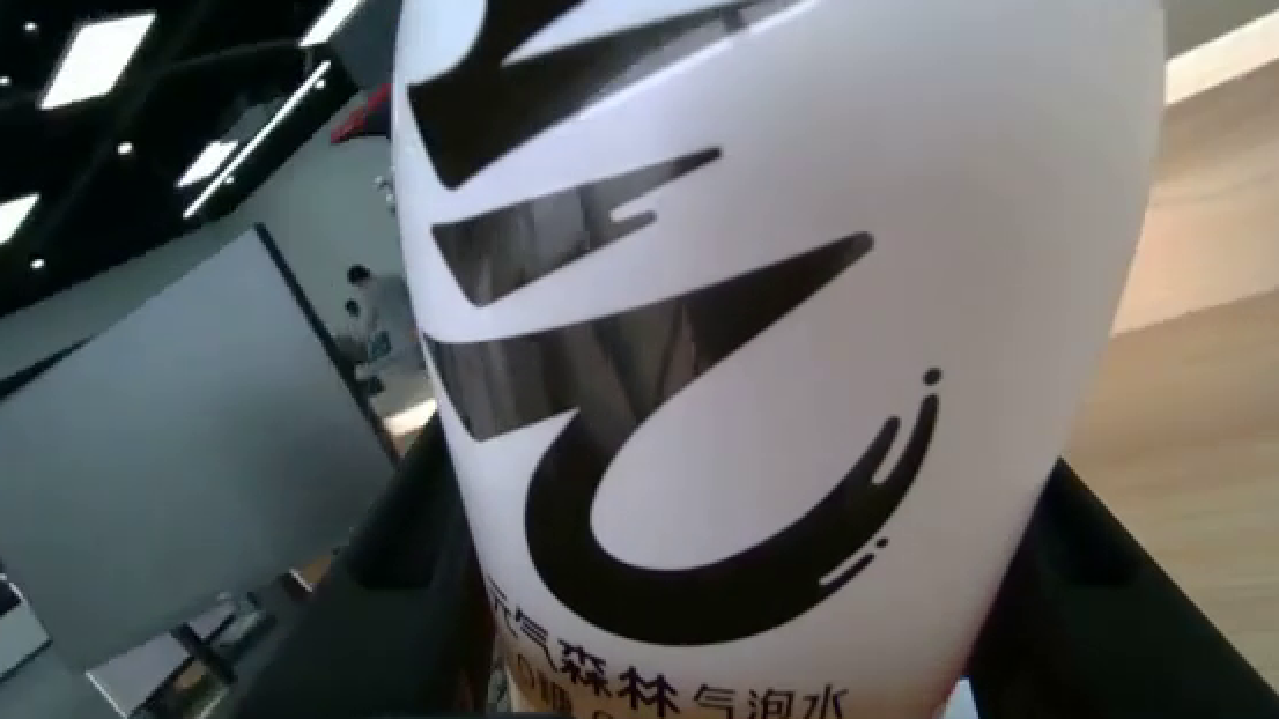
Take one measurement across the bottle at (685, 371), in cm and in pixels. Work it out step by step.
Physical size ≈ 6.1 cm
Opposite edges: (431, 371), (1088, 371)
Size in the image = 1088 - 431 = 657 px
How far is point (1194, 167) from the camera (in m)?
0.41
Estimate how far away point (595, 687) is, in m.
0.08
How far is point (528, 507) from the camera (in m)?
0.07
